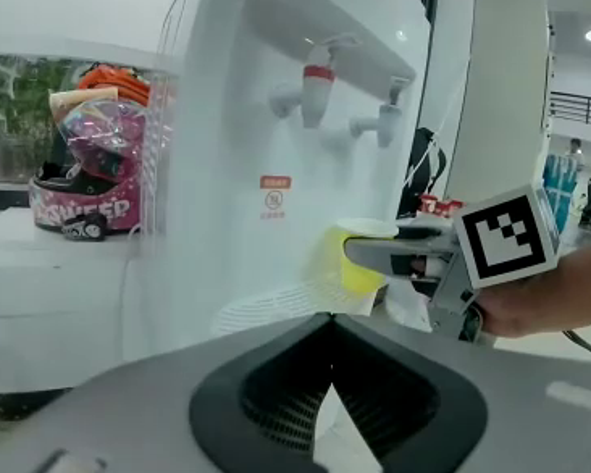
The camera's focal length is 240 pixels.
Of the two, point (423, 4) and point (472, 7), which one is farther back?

point (423, 4)

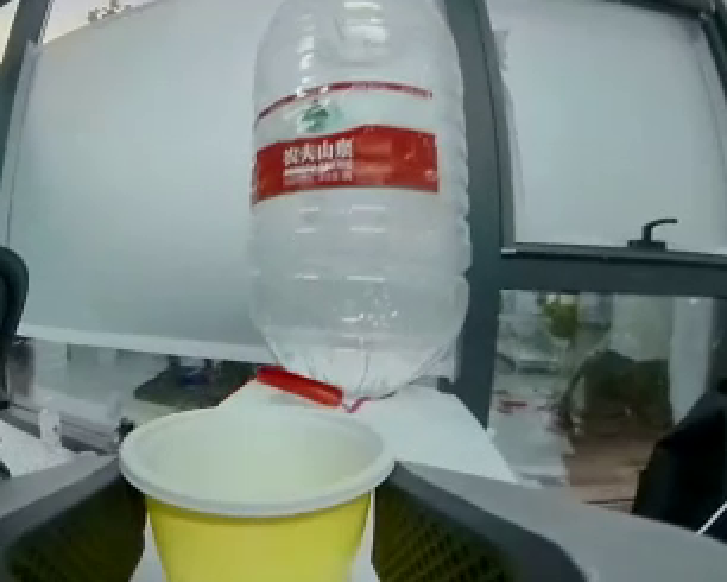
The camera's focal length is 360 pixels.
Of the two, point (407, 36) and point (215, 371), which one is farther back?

point (215, 371)

